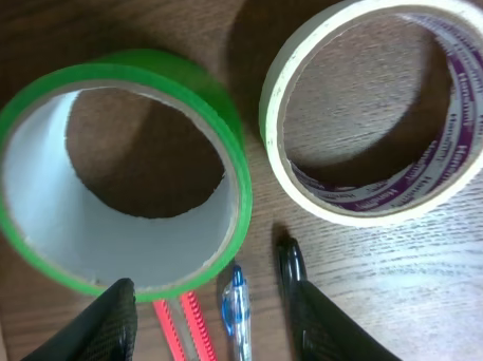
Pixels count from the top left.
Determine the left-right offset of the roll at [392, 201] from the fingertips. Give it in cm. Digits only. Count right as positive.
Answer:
+7.7
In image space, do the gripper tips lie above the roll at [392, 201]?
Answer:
no
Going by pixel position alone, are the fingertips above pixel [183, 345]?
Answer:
yes
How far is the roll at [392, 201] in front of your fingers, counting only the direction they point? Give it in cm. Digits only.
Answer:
5.8
